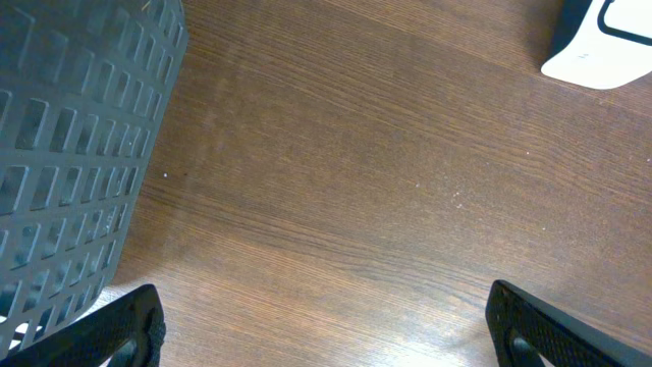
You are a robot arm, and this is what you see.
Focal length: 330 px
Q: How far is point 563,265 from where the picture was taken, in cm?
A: Roughly 37.8 cm
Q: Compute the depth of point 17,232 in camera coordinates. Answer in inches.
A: Roughly 7.3 in
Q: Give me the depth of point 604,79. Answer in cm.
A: Roughly 35.2 cm
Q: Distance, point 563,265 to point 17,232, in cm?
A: Roughly 49.2 cm
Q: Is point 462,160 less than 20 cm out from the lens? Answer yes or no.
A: No
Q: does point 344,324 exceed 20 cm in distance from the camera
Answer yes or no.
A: Yes
